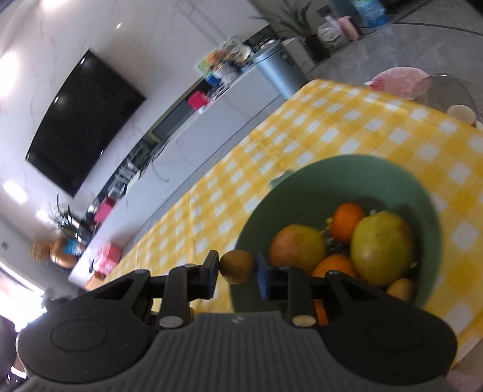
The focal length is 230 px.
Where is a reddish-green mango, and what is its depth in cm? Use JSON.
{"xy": [297, 249], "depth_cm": 21.3}
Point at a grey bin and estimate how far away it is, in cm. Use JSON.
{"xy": [279, 71], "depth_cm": 131.0}
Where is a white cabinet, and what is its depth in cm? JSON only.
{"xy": [211, 121], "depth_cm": 162.0}
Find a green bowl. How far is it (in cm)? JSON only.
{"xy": [302, 187], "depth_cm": 24.8}
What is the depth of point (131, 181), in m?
1.844
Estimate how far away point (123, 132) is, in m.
1.707
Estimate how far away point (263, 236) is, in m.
0.251
